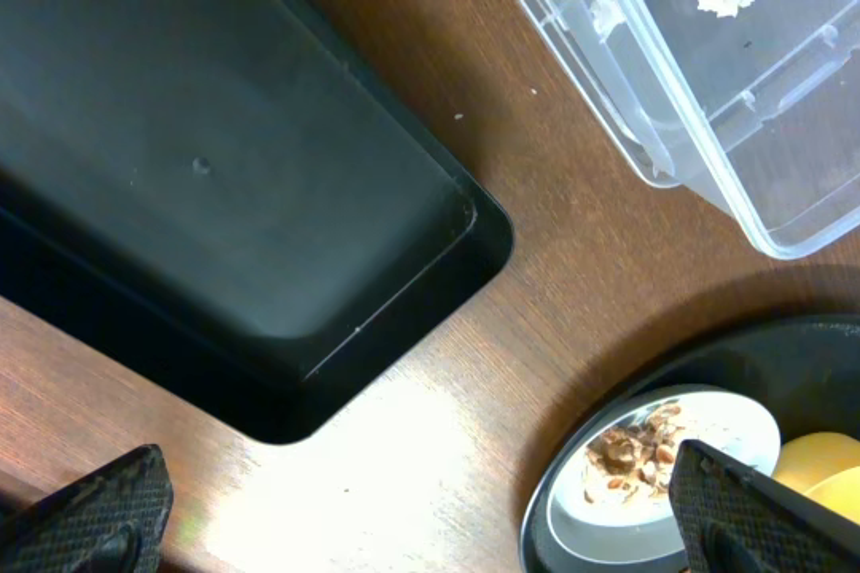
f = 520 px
Compute the distance along the gripper's forward axis from the finger tips to the black tray at pixel (188, 188). Tell me briefly. Answer: Around 18.8 centimetres to go.
The black tray at pixel (188, 188) sits on which side of the fingers, left or right? Tell me briefly. Answer: Left, that's it.
